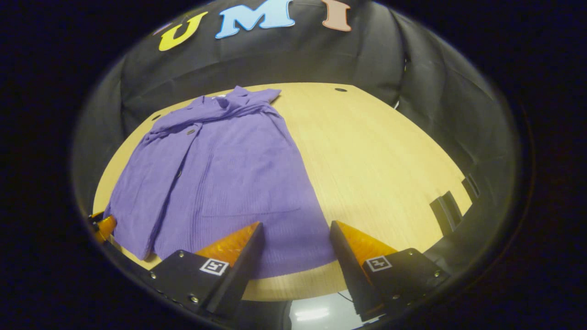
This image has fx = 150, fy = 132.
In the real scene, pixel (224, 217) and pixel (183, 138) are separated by 231 mm, point to point.
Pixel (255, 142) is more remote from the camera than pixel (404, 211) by 88 mm.
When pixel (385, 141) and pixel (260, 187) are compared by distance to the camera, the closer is pixel (260, 187).
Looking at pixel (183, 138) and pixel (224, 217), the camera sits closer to pixel (224, 217).
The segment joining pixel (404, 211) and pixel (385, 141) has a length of 165 mm.
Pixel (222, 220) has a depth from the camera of 138 mm.
